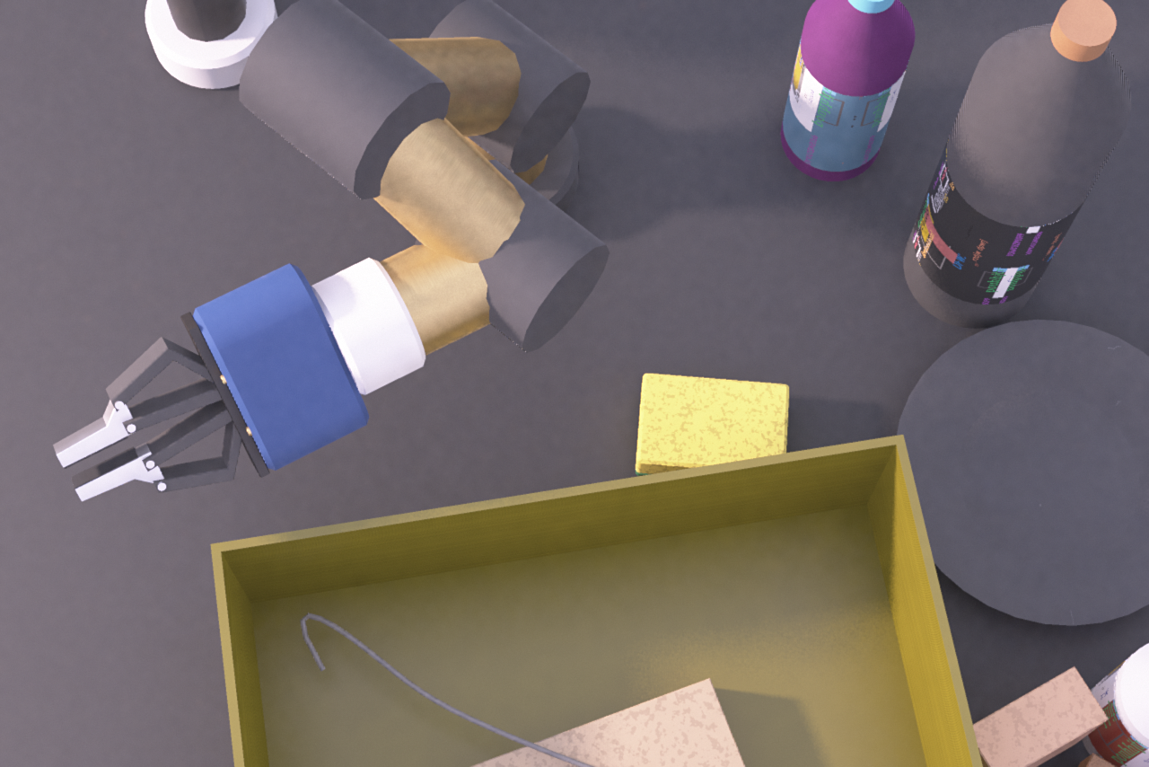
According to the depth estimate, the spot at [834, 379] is 1285 millimetres from the camera.
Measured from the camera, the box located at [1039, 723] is 1127 millimetres away.
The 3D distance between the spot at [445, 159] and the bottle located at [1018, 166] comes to 314 millimetres.
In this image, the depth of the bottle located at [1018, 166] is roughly 1091 millimetres.
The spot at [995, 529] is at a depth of 1247 millimetres.
